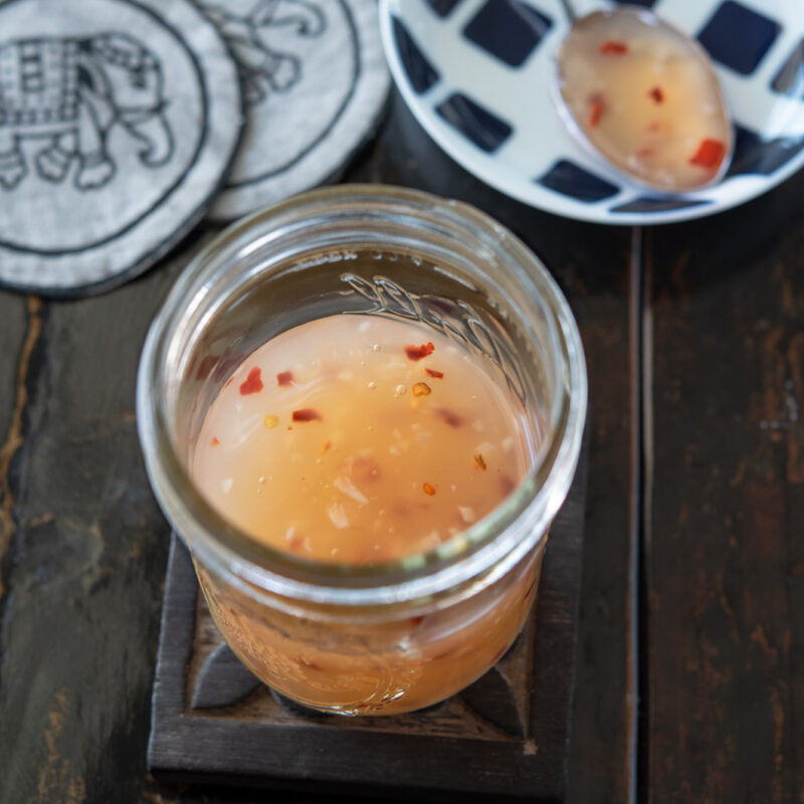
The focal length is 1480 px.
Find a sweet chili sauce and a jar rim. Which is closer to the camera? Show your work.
Sweet chili sauce: pixel (359, 441), depth: about 30.6 cm
Jar rim: pixel (417, 567), depth: about 25.7 cm
Comparison: 25.7 < 30.6
Closer to the camera: jar rim
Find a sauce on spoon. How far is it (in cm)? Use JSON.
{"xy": [646, 99], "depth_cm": 42.4}
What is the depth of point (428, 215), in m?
0.293
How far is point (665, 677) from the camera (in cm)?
37.4
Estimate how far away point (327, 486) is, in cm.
30.1
